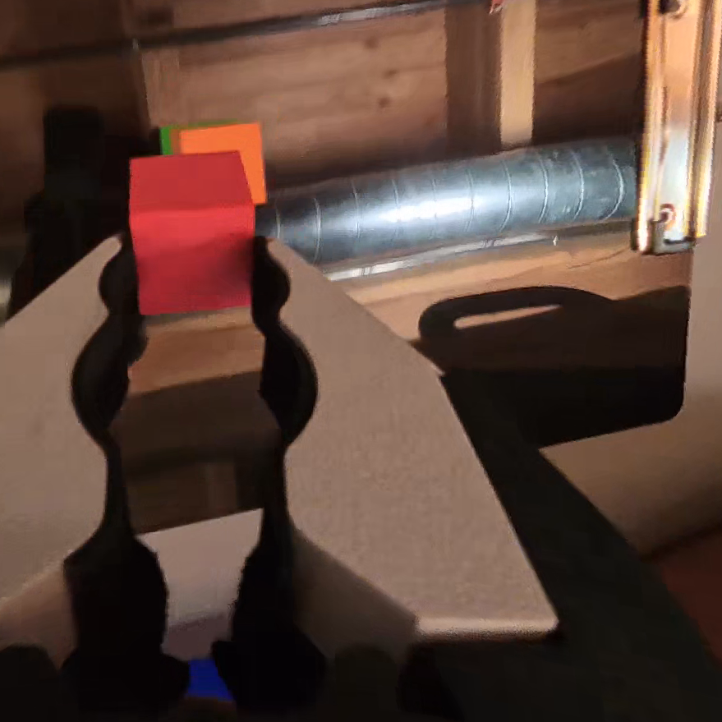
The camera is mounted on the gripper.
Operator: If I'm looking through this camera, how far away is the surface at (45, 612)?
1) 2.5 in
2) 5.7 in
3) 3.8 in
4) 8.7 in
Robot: 1)
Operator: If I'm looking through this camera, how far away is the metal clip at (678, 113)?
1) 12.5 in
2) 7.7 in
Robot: 1)
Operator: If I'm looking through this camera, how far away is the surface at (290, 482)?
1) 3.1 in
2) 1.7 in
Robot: 1)
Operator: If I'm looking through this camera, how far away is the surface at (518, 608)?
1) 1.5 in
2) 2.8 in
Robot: 2)
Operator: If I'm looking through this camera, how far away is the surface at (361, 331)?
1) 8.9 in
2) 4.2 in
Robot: 2)
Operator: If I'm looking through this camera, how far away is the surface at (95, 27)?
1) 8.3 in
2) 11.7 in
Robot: 1)
